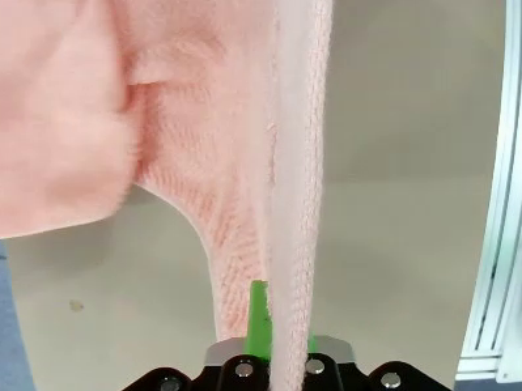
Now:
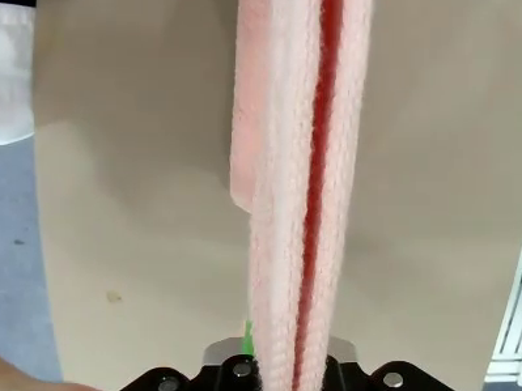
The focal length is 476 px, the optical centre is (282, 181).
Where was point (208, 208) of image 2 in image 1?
[162, 213]
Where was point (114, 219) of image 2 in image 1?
[72, 227]
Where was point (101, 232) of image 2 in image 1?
[61, 241]
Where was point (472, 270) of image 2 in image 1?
[434, 266]
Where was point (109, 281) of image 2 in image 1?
[72, 290]
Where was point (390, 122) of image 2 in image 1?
[338, 119]
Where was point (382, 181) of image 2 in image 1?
[334, 179]
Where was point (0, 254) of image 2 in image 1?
out of view
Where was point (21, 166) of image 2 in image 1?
hidden
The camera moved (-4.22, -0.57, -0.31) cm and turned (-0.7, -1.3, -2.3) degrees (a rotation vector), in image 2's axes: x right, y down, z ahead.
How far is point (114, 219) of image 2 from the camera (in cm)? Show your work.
In image 1: (72, 227)
Lens distortion: too large to triangulate
Estimated depth ≈ 54.5 cm
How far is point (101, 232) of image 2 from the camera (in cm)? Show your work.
In image 1: (61, 241)
Lens distortion: too large to triangulate
Estimated depth ≈ 55.1 cm
